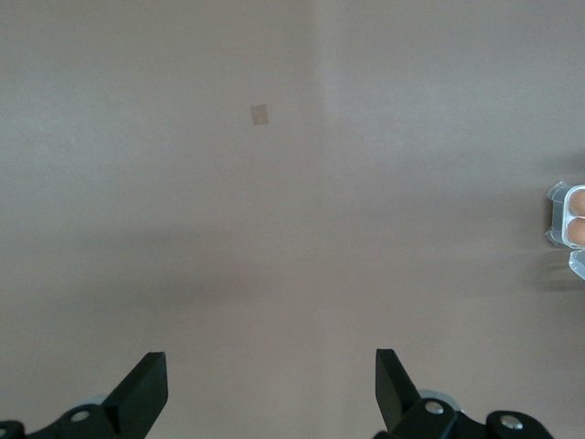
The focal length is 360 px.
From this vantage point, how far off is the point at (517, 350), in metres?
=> 0.617
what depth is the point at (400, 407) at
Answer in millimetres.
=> 114
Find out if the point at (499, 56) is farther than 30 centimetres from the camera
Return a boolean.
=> true
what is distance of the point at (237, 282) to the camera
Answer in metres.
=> 0.587
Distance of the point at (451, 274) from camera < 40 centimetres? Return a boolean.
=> false
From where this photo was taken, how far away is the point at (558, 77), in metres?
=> 0.544
